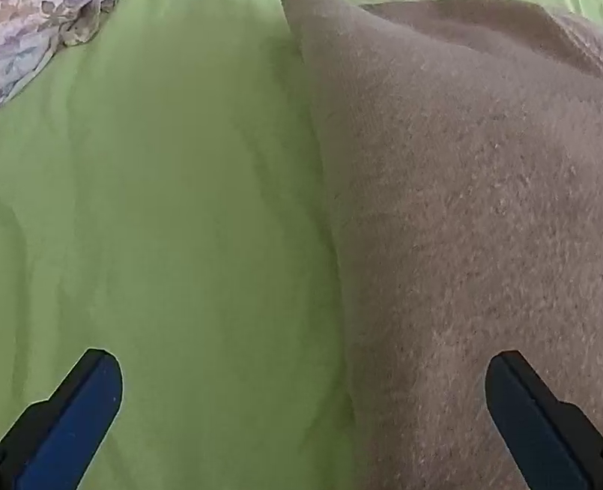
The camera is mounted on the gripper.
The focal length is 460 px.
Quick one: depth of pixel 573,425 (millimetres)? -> 77 millimetres
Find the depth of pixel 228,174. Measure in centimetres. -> 27.5 centimetres
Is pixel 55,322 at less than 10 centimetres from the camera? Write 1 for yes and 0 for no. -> 0
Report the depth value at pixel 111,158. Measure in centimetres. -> 29.5 centimetres
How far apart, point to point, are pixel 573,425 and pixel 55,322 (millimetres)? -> 240 millimetres
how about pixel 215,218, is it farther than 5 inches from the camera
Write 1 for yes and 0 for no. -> 1
